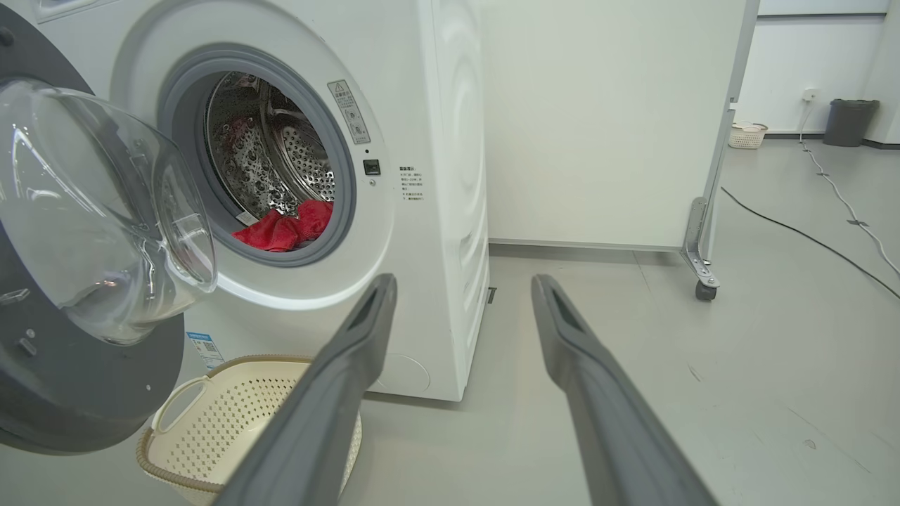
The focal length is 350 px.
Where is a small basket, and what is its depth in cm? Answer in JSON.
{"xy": [192, 452], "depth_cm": 53.8}
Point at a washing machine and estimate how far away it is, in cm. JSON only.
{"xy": [311, 95], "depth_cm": 43.8}
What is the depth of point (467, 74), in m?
0.60
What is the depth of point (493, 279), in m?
1.05
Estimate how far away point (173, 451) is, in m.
0.51
